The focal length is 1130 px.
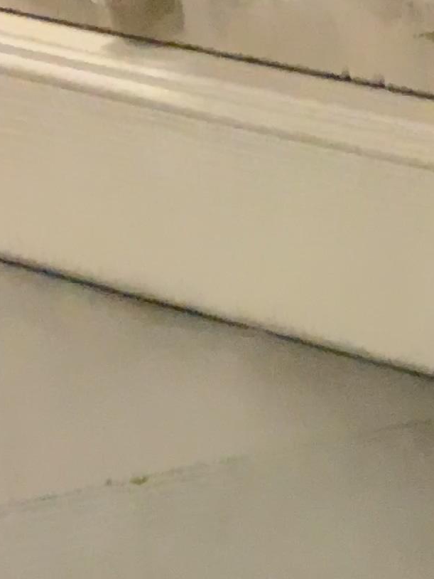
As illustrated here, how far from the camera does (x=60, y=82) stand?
2.24 metres

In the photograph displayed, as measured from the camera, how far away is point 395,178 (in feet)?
6.68

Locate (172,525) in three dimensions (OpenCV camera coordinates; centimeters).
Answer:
(-7, 37, 176)

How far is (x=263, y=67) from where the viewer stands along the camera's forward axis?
2182mm

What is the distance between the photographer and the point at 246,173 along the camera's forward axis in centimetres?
216

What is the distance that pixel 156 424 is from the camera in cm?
200

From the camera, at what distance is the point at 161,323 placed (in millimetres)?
2316

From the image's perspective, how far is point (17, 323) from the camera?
2.29 metres

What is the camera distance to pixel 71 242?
7.91 feet

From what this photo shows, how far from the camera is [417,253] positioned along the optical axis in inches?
81.6
